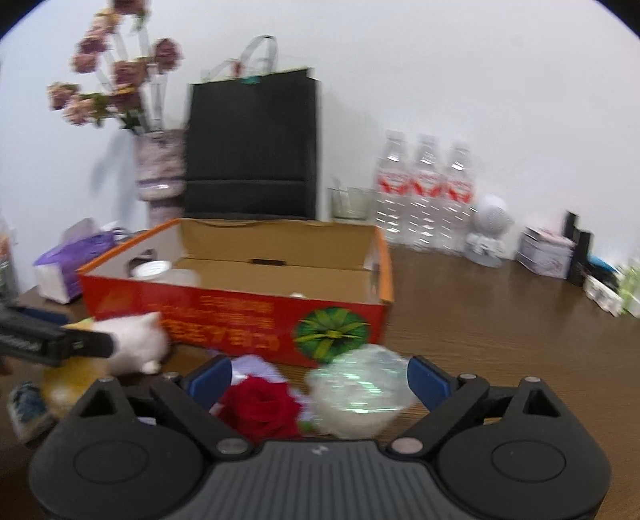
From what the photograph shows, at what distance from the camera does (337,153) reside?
1.801 feet

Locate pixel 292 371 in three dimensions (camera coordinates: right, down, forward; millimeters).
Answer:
(-24, 71, 245)

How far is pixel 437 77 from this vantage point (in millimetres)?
439

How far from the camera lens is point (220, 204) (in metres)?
0.516

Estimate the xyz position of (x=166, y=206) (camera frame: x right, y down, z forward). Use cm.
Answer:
(-32.7, -17.3, 55.1)

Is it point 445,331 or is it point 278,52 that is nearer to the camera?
point 445,331

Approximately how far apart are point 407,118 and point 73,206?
3.403ft

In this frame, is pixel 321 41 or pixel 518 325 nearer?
pixel 518 325

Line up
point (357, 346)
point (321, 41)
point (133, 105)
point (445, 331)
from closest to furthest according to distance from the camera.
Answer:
point (357, 346) → point (445, 331) → point (133, 105) → point (321, 41)

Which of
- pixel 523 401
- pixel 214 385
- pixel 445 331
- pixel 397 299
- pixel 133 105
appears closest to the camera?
pixel 523 401

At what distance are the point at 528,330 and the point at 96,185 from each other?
1.082 meters

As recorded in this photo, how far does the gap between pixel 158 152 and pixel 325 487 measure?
2.068 feet

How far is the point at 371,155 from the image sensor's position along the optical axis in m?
0.539

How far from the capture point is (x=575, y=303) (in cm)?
37.3

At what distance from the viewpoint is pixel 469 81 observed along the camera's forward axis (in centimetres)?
42.7

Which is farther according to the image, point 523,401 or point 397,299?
point 397,299

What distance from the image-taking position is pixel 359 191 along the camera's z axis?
56.5 cm

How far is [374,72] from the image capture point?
0.461m

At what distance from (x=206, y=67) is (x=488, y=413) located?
0.752 metres

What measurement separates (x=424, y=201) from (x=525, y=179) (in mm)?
248

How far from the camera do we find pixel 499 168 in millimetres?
491

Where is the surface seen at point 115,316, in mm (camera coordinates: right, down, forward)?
(-221, 30, 263)

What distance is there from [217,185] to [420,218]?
1.257 feet
